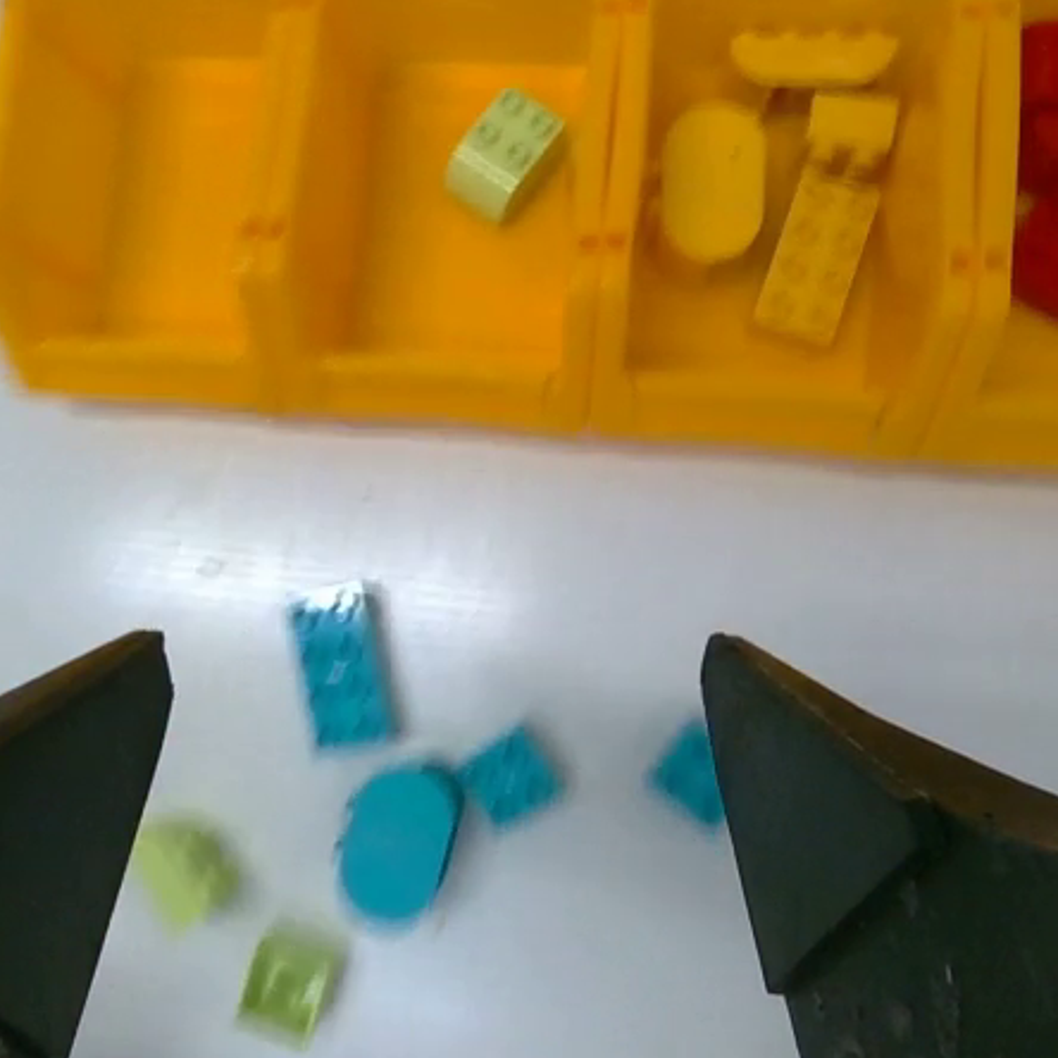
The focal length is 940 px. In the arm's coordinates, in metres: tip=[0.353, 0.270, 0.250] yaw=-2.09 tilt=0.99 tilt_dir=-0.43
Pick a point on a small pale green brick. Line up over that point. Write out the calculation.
Small pale green brick: pixel (508, 153)
Where the gripper would land: (539, 649)
Gap right in the image ≈ -0.009 m
Gap up in the image ≈ 0.197 m
Image right, in the arm's axes = (cos(yaw), sin(yaw)) = (cos(-2.09), sin(-2.09)) = (-0.496, -0.868)
Image up, in the arm's axes = (-sin(yaw), cos(yaw)) = (0.868, -0.496)
Move = gap right × image right + gap up × image up = -0.009 × (-0.496, -0.868) + 0.197 × (0.868, -0.496) = (0.175, -0.090) m
Target = tip + move = (0.353, 0.270) + (0.175, -0.090) = (0.528, 0.180) m
Length of the move = √(0.175² + (-0.090)²) = 0.197 m
Lined up already (within 0.02 m)? 0.197 ≥ 0.02, so no
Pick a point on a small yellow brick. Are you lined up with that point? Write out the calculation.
Small yellow brick: pixel (820, 246)
Where the gripper would land: (539, 649)
Gap right in the image ≈ 0.110 m
Gap up in the image ≈ 0.154 m
Image right, in the arm's axes = (cos(yaw), sin(yaw)) = (cos(-2.09), sin(-2.09)) = (-0.496, -0.868)
Image up, in the arm's axes = (-sin(yaw), cos(yaw)) = (0.868, -0.496)
Move = gap right × image right + gap up × image up = 0.110 × (-0.496, -0.868) + 0.154 × (0.868, -0.496) = (0.079, -0.172) m
Target = tip + move = (0.353, 0.270) + (0.079, -0.172) = (0.432, 0.098) m
Length of the move = √(0.079² + (-0.172)²) = 0.189 m
Lined up (within 0.02 m)? 0.189 ≥ 0.02, so no
